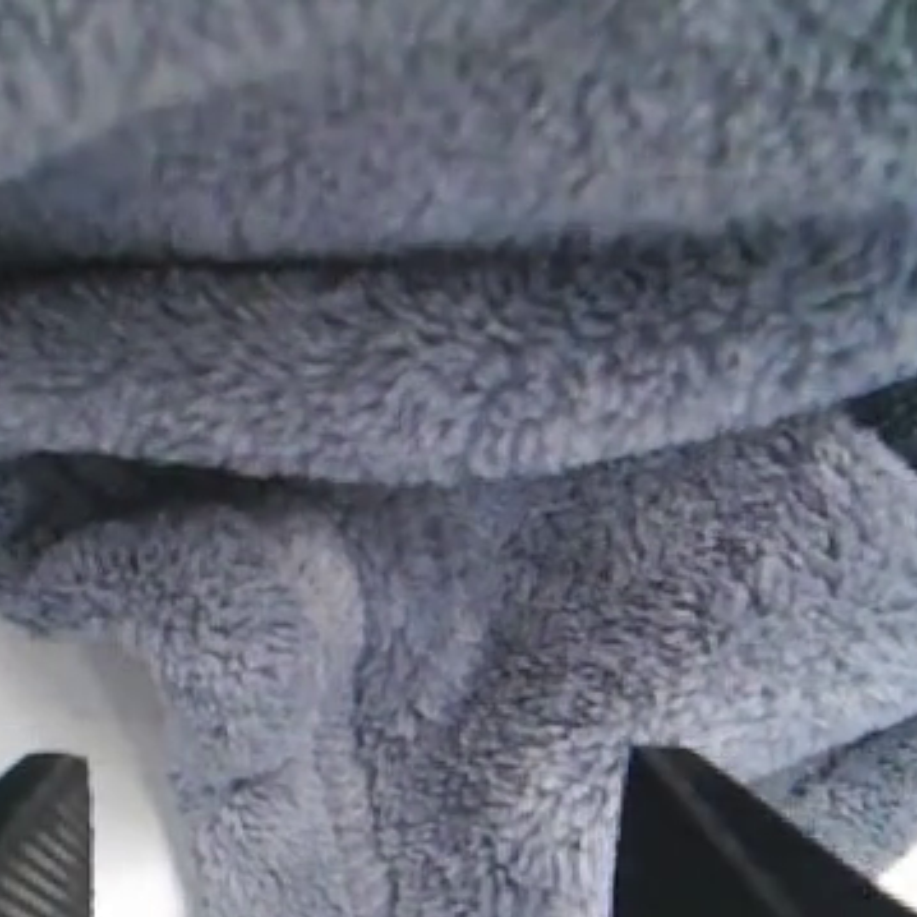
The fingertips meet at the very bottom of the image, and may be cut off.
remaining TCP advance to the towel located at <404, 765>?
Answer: Roughly 3.2 centimeters.
